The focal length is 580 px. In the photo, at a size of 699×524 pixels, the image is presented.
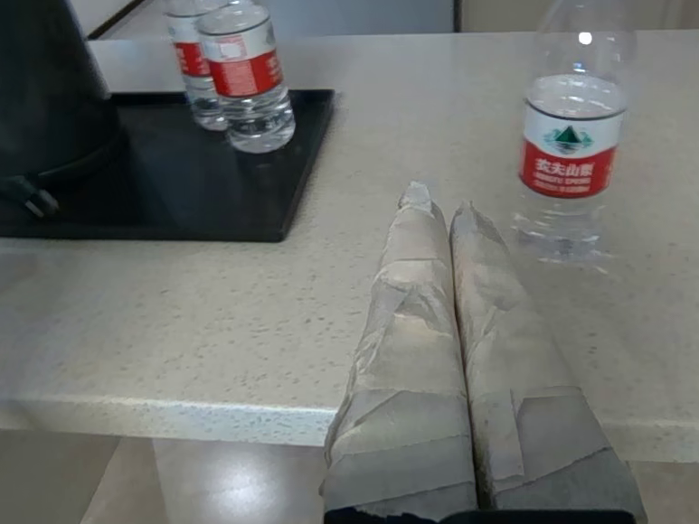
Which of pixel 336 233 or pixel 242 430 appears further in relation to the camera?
pixel 336 233

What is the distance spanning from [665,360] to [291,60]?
553mm

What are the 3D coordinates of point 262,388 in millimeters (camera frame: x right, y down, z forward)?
(-52, 77, 357)

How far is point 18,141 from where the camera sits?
1.719 ft

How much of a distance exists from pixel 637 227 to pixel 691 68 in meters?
0.302

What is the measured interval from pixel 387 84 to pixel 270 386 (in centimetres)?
40.7

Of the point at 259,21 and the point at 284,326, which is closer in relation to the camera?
the point at 284,326

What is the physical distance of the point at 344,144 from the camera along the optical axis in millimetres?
560

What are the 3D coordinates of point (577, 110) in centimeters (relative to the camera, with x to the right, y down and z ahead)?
(13.3, -8.9, 33.0)

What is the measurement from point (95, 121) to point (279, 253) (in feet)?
0.794

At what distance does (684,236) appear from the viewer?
0.418 metres

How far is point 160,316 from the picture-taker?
1.349 feet

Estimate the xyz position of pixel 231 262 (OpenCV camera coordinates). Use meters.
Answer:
(-0.088, 0.001, 0.448)

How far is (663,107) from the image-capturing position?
0.557m

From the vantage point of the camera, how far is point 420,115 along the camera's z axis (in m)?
0.588

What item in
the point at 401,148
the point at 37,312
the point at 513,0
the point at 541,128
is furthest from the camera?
the point at 513,0

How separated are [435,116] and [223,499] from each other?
0.990 metres

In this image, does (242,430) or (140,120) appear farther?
(140,120)

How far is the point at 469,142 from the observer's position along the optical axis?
1.775ft

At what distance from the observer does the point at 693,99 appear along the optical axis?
1.840 ft

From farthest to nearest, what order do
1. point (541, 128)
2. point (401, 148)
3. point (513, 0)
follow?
point (513, 0), point (401, 148), point (541, 128)

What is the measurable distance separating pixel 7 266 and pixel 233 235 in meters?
0.177

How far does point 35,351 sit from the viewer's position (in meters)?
0.398
